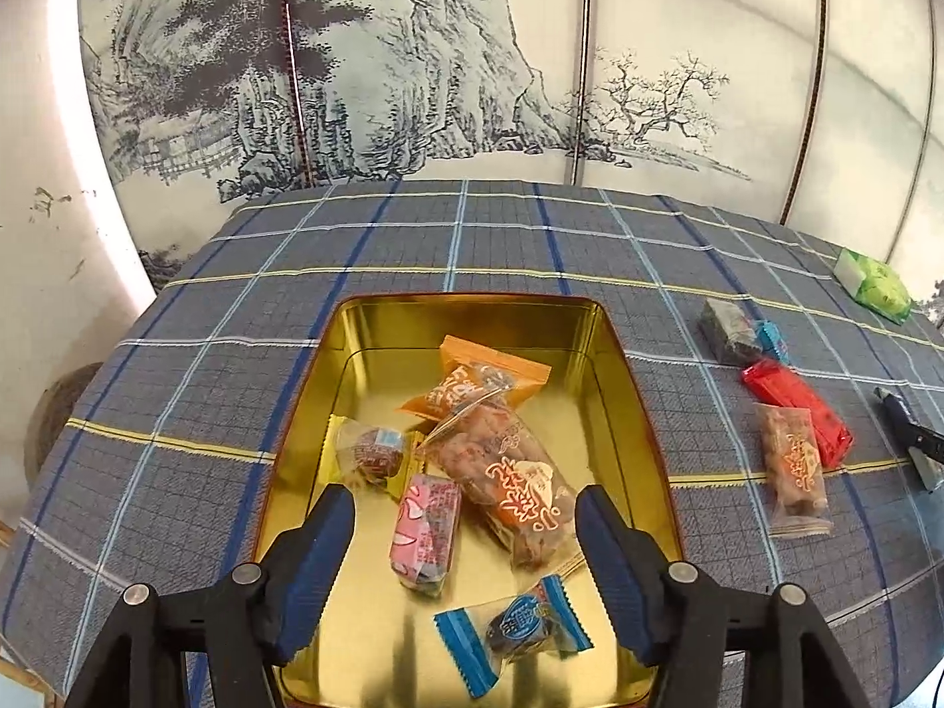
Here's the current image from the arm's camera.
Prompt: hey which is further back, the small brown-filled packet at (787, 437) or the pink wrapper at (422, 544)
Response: the small brown-filled packet

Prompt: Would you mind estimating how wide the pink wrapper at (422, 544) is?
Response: about 0.025 m

